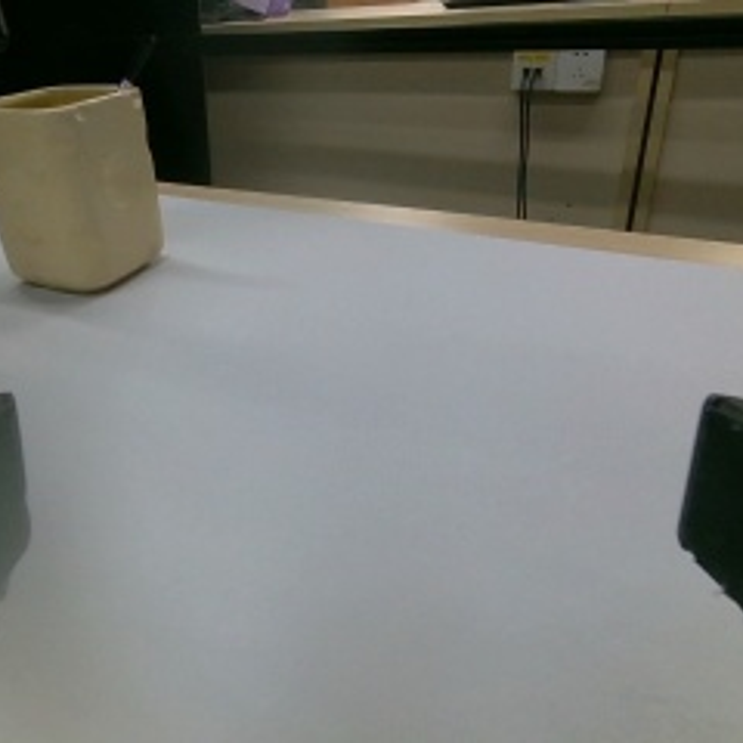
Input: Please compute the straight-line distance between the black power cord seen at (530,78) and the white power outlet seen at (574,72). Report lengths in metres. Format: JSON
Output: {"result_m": 0.081}
